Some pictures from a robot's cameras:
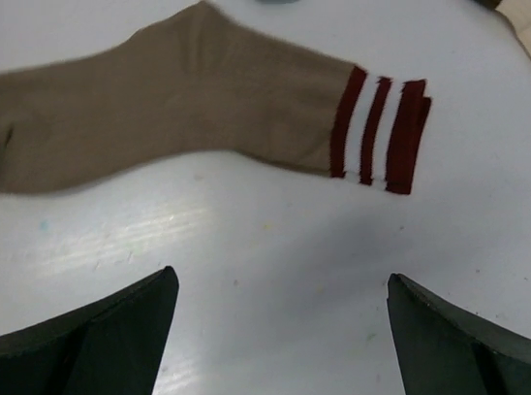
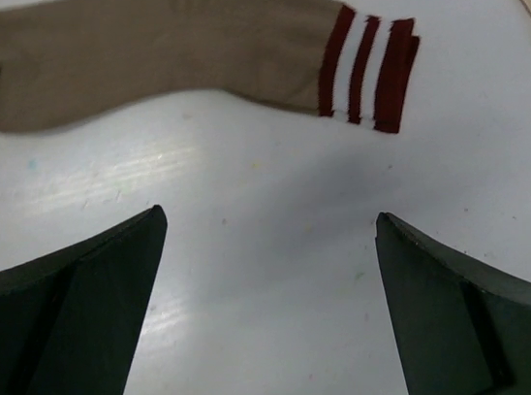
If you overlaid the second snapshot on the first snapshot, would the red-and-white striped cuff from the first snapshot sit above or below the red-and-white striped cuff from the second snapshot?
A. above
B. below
B

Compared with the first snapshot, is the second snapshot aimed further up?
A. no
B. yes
A

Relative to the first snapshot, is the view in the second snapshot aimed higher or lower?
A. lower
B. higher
A

